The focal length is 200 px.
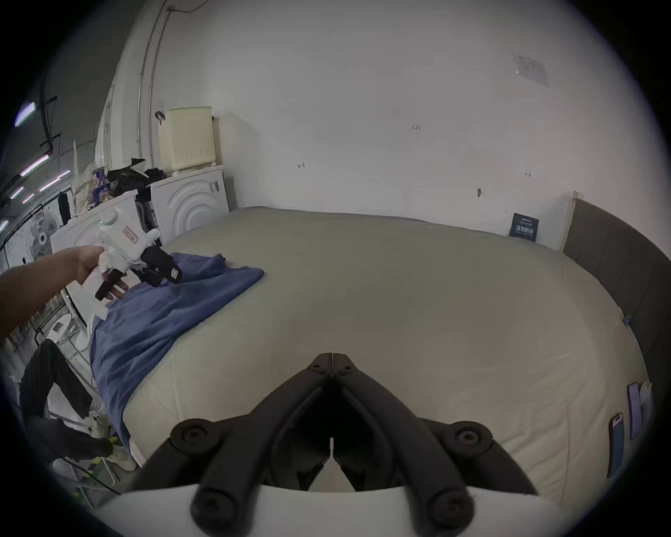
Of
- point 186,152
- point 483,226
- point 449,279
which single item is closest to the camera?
point 449,279

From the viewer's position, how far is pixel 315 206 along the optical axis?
1152mm

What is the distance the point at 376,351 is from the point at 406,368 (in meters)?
0.055

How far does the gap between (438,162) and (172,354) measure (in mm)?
1161

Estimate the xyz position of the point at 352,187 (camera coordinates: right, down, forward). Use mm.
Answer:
(90, -440, 1014)

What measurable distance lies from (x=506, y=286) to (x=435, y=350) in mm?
328

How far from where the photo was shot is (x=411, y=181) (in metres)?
0.878

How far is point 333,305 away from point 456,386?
0.266 metres

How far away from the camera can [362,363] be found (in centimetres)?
27.5

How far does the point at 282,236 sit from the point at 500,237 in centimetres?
98.8

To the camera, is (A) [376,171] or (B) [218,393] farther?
(A) [376,171]

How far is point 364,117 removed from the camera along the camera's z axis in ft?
2.640

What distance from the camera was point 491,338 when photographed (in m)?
0.277

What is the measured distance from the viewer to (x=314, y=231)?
2.567ft

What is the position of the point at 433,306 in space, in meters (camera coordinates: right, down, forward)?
(0.200, 0.077, 0.371)

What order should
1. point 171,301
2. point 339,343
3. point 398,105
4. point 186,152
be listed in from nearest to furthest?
point 339,343 → point 171,301 → point 398,105 → point 186,152

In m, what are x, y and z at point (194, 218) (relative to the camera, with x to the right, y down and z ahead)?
(-0.890, -0.320, 1.025)

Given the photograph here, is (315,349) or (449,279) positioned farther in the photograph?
(449,279)

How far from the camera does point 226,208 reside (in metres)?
1.260

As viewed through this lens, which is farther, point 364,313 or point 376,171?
point 376,171

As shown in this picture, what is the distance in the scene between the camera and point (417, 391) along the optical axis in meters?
0.225

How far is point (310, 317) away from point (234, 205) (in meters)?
1.443

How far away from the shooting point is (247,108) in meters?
0.968
